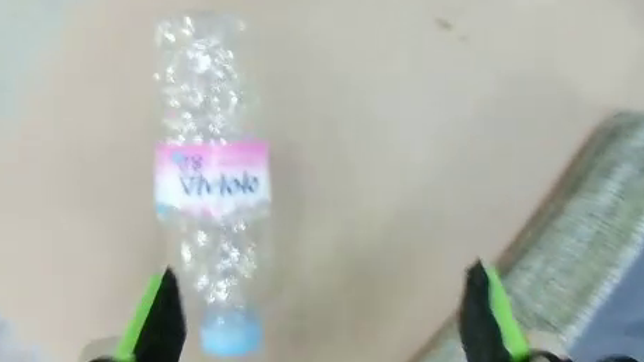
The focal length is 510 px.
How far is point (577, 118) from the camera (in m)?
0.264
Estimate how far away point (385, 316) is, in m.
0.277
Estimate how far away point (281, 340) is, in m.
0.281
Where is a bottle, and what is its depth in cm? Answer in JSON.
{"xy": [211, 171], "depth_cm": 22.7}
